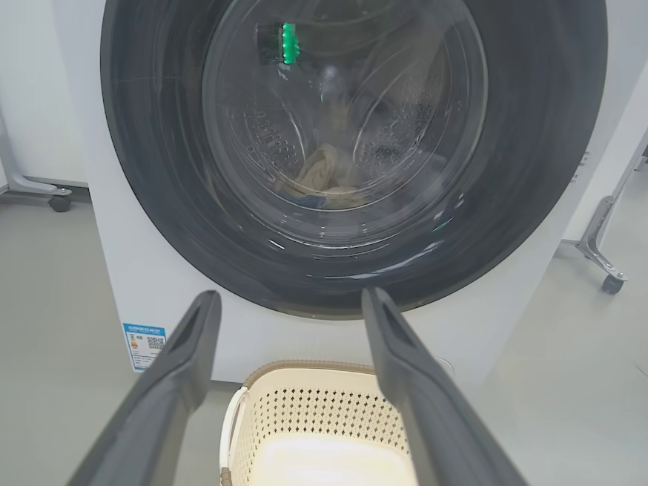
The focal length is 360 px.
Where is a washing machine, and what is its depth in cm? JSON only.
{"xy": [335, 121], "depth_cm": 38.6}
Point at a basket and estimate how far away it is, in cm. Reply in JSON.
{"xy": [312, 445], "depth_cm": 51.2}
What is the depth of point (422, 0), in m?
0.303
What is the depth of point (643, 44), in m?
0.299
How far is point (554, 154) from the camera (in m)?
0.329
